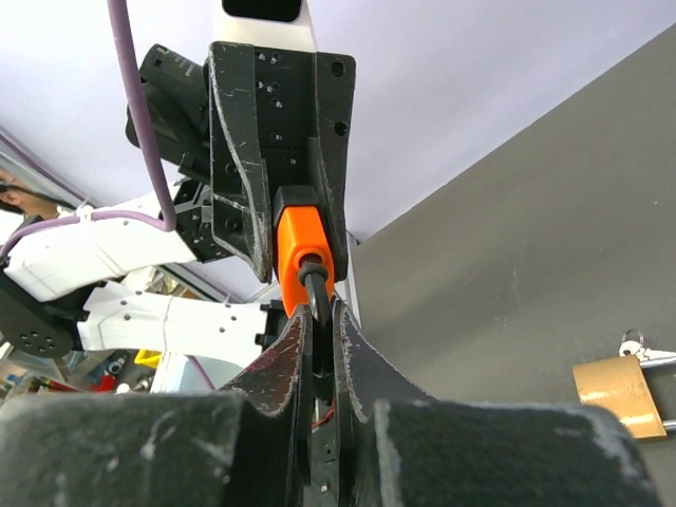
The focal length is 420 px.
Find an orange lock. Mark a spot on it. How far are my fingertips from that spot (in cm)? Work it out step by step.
Where the fingertips would meet: at (327, 313), depth ≈ 14.9 cm
Orange lock: at (301, 238), depth ≈ 15.6 cm
Forward = object depth - fingertip depth = 15.6 - 14.9 = 0.7 cm
Right of the fingertips ≈ -1.0 cm
Down from the fingertips ≈ -2.7 cm
Total distance = √(forward² + right² + down²) = √(0.7² + (-1.0)² + (-2.7)²) = 3.0 cm
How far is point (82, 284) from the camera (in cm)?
39.3
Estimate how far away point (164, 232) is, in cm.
34.7
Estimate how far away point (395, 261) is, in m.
0.641
